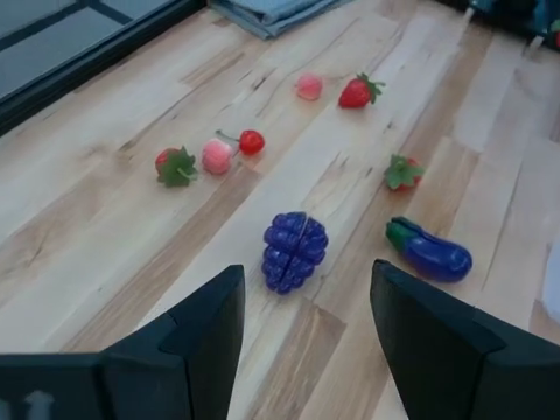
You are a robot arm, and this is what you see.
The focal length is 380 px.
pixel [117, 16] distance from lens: 188 cm
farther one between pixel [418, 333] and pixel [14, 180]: pixel [14, 180]
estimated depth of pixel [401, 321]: 8 cm
